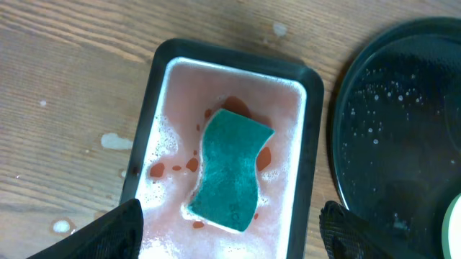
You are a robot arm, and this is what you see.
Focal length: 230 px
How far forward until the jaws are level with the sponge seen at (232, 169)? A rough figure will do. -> 13 centimeters
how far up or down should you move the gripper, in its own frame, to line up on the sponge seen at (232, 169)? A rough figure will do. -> 7 centimeters down
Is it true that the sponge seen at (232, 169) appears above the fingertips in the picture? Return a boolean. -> true
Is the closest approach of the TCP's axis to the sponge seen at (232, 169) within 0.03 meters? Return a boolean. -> false
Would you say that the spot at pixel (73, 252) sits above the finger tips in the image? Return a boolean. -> false
